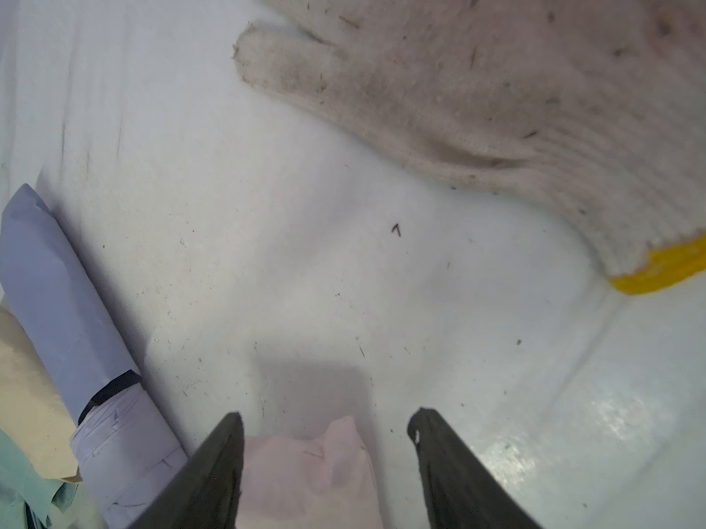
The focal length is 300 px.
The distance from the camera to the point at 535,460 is 5.0 inches.
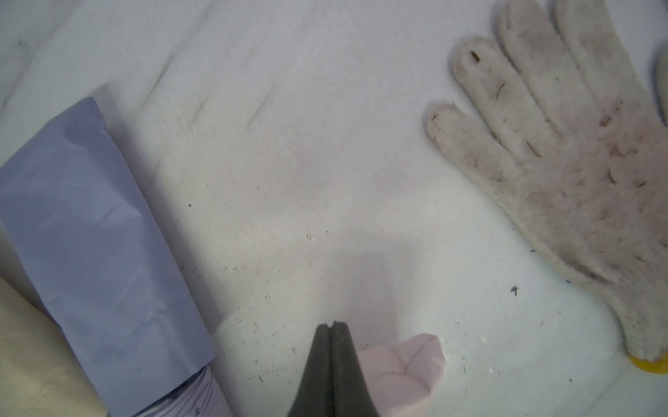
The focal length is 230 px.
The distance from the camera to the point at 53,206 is 5.4 inches.
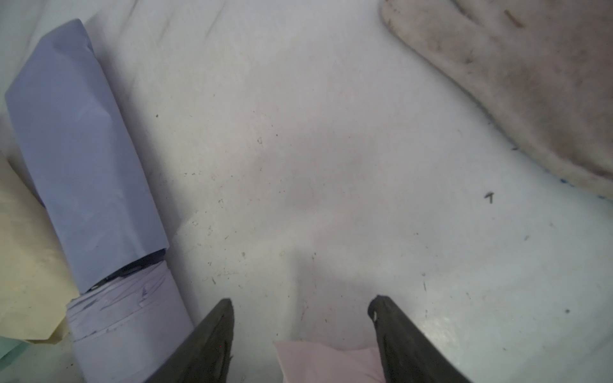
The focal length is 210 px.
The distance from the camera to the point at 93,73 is 6.0 inches.
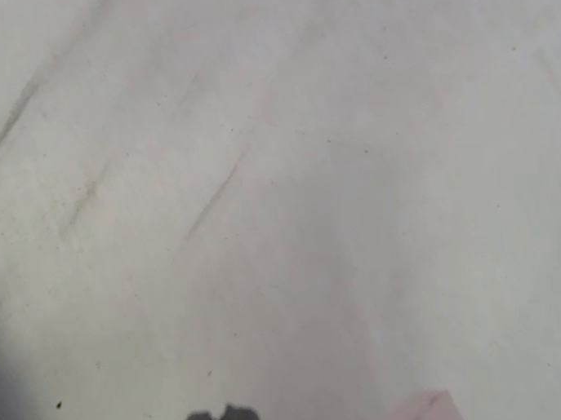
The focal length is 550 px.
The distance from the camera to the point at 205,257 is 7.0 inches.
